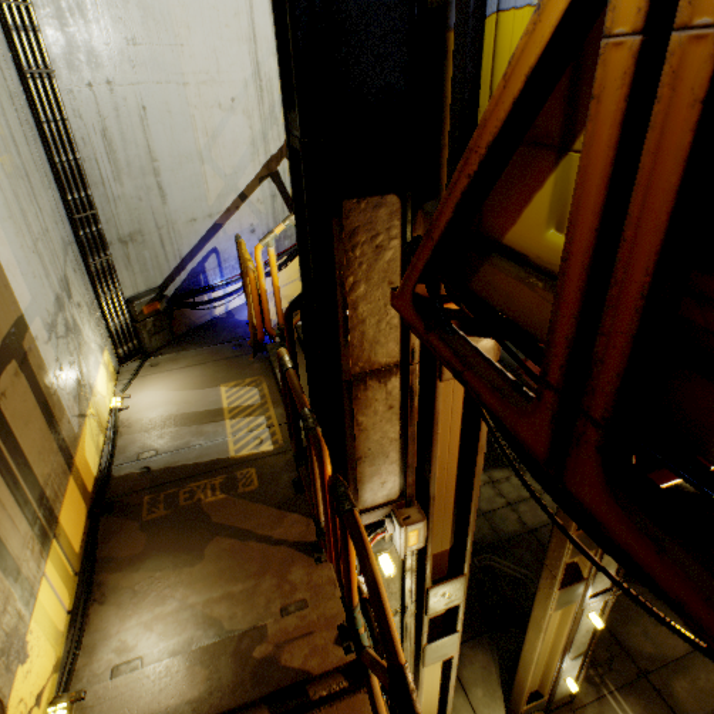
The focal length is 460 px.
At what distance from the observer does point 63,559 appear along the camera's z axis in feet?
11.3

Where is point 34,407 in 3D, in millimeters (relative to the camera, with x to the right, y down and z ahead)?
(-2402, 361, 3390)

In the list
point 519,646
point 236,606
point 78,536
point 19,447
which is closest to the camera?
point 19,447

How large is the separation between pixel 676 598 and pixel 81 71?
6274mm

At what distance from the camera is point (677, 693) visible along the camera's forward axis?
8.15 meters

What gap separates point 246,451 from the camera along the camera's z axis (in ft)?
15.3

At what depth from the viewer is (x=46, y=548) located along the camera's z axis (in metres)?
3.22

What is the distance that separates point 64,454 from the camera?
3794 mm

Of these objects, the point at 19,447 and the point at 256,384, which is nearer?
the point at 19,447

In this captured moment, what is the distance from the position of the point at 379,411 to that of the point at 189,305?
432 cm

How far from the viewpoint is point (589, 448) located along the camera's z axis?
1.22 metres

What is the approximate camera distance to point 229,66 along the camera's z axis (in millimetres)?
5996

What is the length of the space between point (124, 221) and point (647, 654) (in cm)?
1109

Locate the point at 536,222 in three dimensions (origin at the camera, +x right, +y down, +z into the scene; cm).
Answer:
(57, -43, 142)

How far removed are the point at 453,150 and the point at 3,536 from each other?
3212 millimetres

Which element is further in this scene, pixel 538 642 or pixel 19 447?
pixel 538 642

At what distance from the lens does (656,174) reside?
0.86m

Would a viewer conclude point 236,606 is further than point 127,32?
No

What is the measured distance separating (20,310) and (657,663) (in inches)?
430

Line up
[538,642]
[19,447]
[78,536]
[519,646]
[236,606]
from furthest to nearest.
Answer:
[519,646] → [538,642] → [78,536] → [236,606] → [19,447]

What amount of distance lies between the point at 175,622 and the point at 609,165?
3722 mm

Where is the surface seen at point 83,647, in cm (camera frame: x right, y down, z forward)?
(-184, 193, 319)

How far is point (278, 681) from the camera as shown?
9.83 ft
